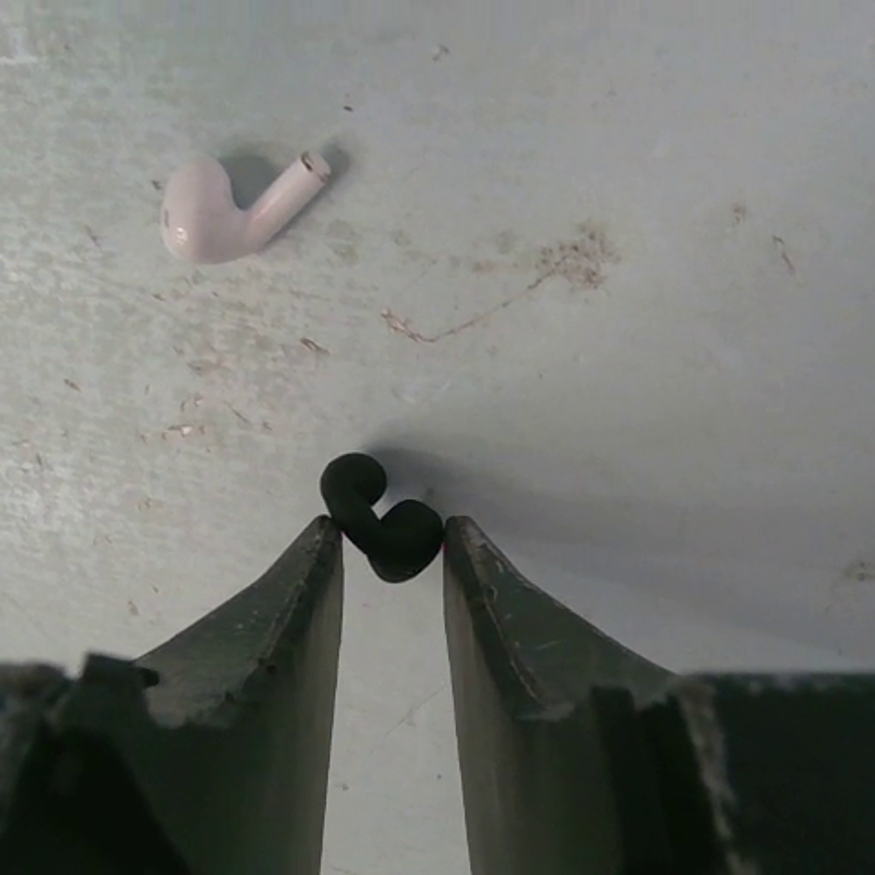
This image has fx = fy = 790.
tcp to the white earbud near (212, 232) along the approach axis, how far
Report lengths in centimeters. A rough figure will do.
3 centimeters ahead.
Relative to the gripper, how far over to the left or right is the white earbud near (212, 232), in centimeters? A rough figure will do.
Approximately 3 centimeters to the left.
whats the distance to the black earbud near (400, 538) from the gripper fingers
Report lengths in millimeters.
Around 3 millimeters, I'd say.
